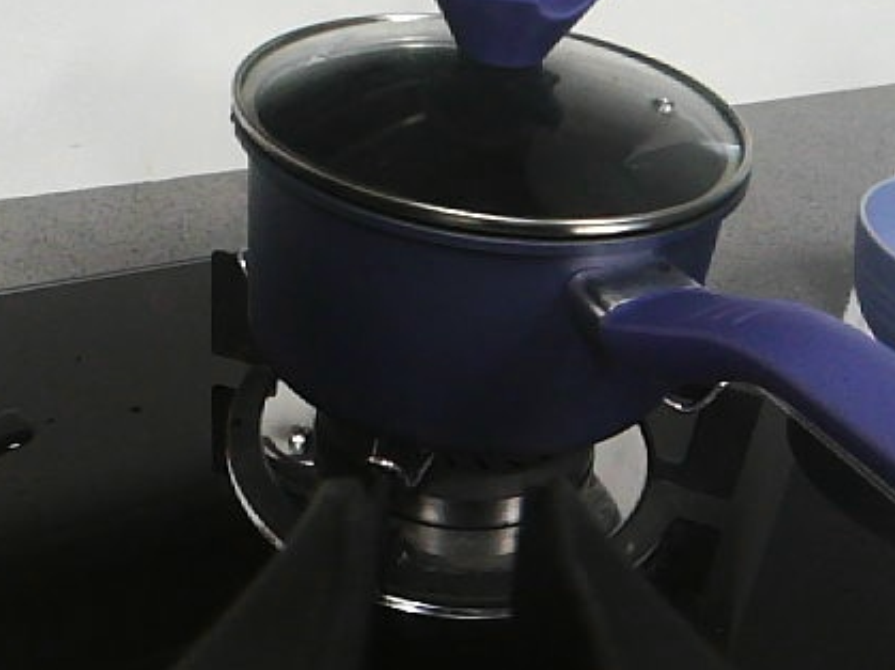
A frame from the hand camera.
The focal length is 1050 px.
TCP lateral offset to the lid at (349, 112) (mm) = left 28
the blue-purple knob side-to-side offset relative to the gripper (mm) = right 20
forward fingertip travel left to the blue-purple knob (mm) = 211
remaining gripper advance to the lid (mm) = 215
EE-frame vertical error the blue-purple knob (mm) = up 35
